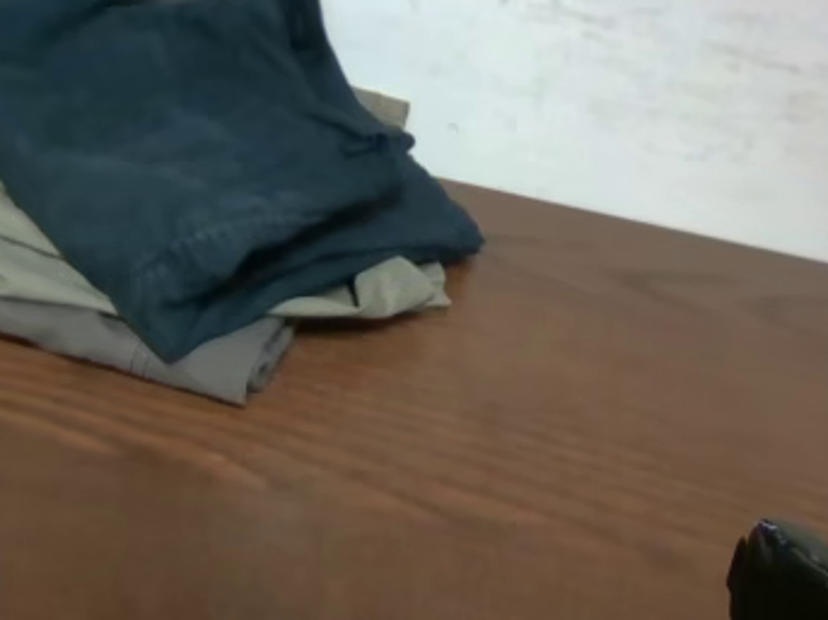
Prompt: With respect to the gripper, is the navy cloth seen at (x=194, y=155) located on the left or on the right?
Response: left

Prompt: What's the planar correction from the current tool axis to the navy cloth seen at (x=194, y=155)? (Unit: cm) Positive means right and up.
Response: -9.1, -4.5

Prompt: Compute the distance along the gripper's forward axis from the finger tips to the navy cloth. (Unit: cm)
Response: 32.7

